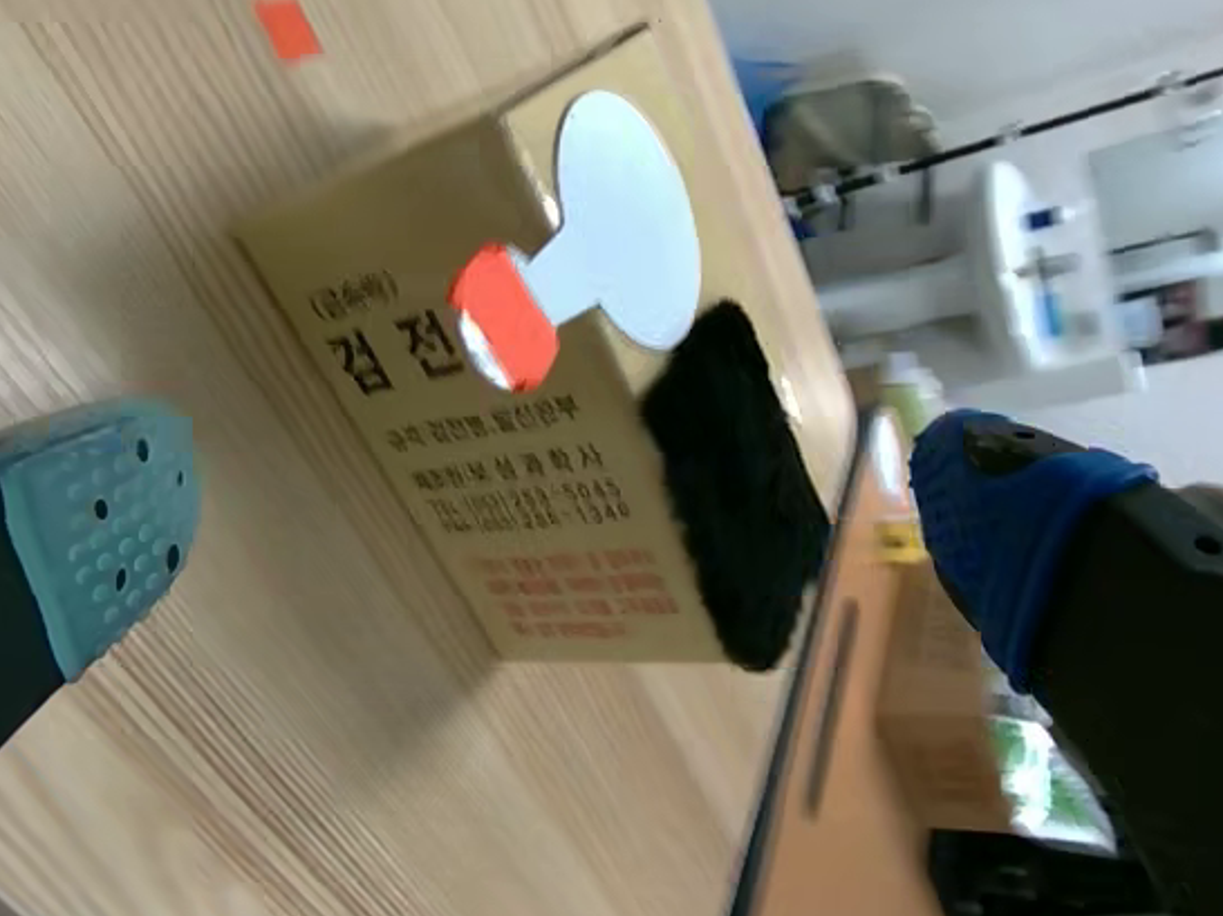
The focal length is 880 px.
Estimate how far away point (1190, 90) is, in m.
1.673
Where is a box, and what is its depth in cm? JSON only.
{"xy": [932, 697], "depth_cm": 63.5}
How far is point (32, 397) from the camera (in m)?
0.198
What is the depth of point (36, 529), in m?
0.086
